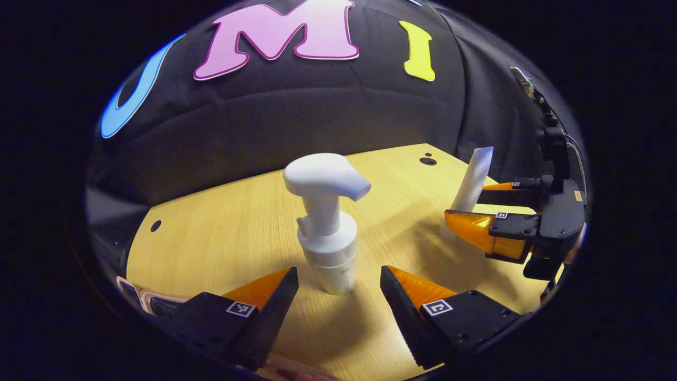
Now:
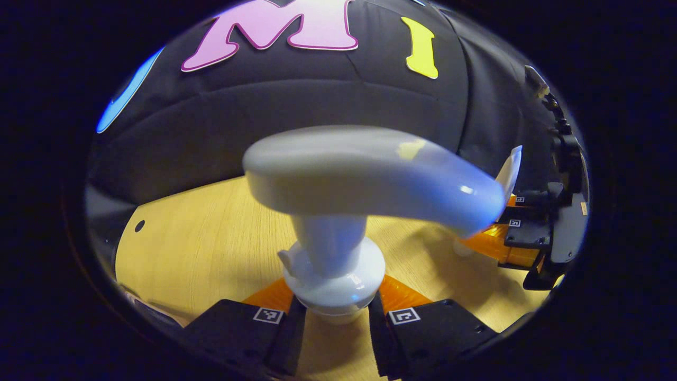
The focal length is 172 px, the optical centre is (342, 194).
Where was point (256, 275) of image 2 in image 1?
[278, 262]
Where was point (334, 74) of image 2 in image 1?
[337, 82]
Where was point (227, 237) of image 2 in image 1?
[249, 231]
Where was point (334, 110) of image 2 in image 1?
[338, 116]
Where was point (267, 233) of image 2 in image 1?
[285, 224]
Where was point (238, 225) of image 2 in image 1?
[258, 220]
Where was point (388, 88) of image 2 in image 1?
[387, 93]
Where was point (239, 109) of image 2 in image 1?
[252, 116]
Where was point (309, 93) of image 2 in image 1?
[316, 101]
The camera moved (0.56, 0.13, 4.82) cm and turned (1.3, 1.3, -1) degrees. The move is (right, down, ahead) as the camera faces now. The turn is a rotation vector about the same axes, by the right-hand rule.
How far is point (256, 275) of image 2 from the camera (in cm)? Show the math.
In image 1: (278, 262)
Lens distortion: too large to triangulate
Depth: about 17.7 cm
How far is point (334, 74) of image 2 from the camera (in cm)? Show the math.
In image 1: (337, 82)
Lens distortion: too large to triangulate
Depth: about 27.8 cm
